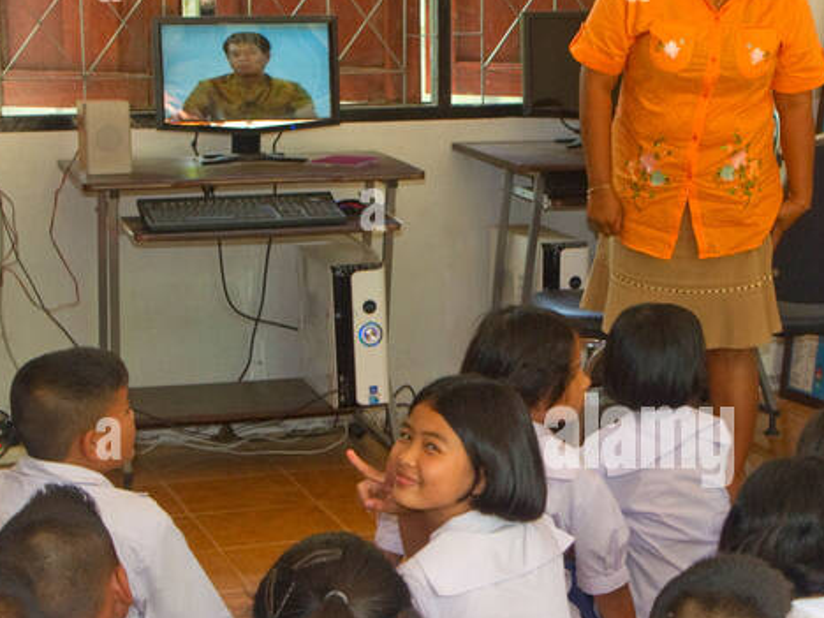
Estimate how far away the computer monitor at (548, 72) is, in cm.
578.5
